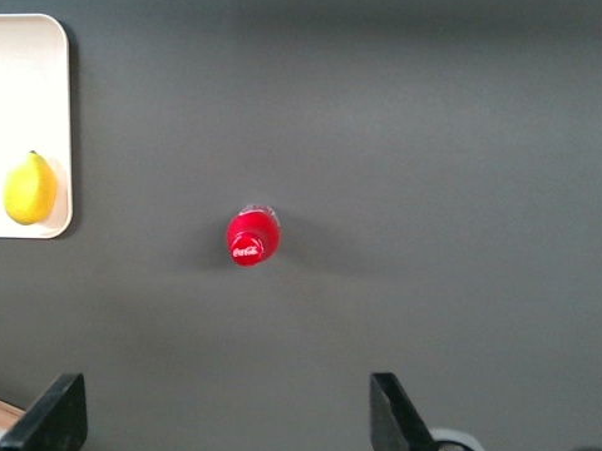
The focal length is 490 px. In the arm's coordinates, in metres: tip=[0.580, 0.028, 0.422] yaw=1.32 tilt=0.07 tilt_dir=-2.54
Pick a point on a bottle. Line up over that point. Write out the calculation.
Bottle: pixel (253, 231)
Where the gripper would land: (258, 256)
Offset right in the image: about -0.005 m
Offset up in the image: about 0.019 m
Image right, in the arm's axes = (cos(yaw), sin(yaw)) = (cos(1.32), sin(1.32)) = (0.248, 0.969)
Image up, in the arm's axes = (-sin(yaw), cos(yaw)) = (-0.969, 0.248)
Move = offset right * image right + offset up * image up = -0.005 * (0.248, 0.969) + 0.019 * (-0.969, 0.248) = (-0.020, 0.000) m
New position = tip + move = (0.580, 0.028) + (-0.020, 0.000) = (0.560, 0.028) m
Distance to move = sqrt((-0.020)^2 + 0.000^2) = 0.02000 m
Lined up already (within 0.02 m)? 0.02000 >= 0.02, so no
